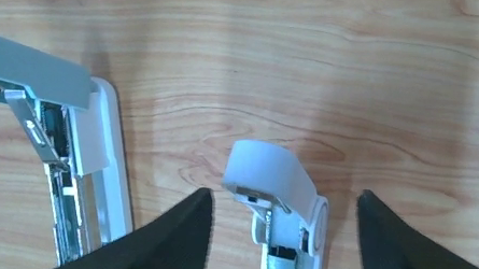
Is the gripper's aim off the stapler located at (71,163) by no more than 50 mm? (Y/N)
N.

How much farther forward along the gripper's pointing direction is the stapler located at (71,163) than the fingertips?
44 mm.

